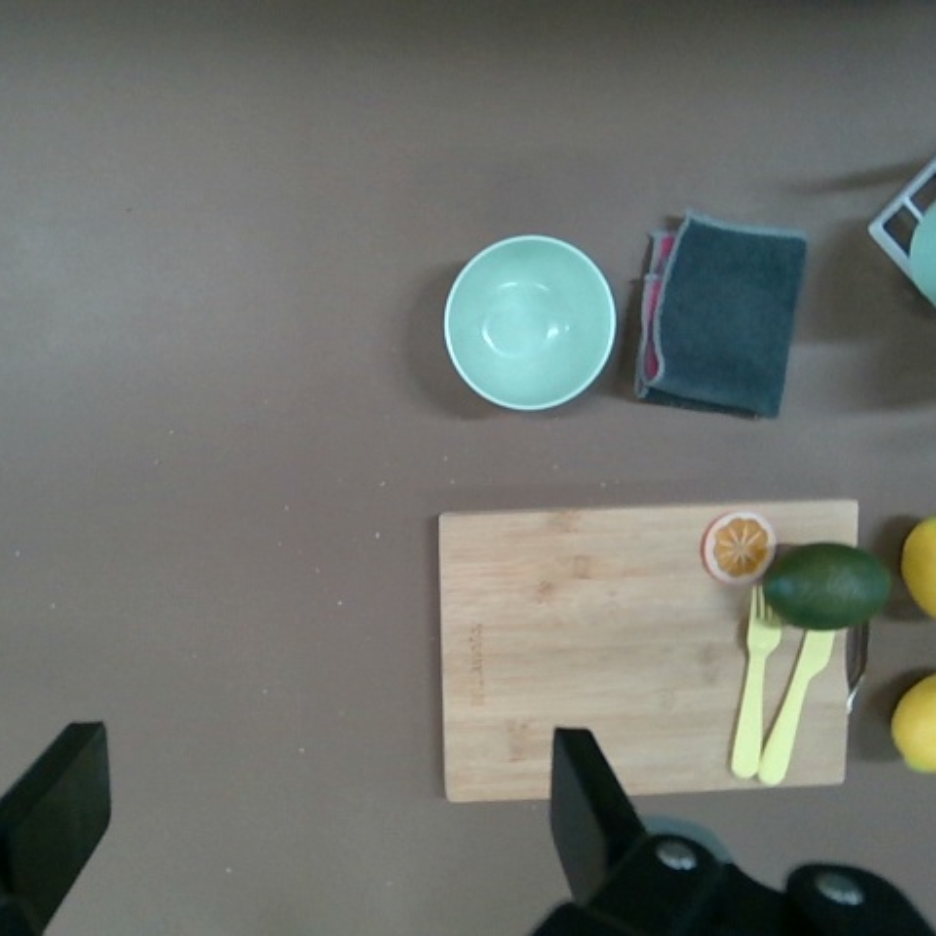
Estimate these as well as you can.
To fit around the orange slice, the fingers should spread 0.06 m.
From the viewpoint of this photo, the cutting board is 0.59 m away.
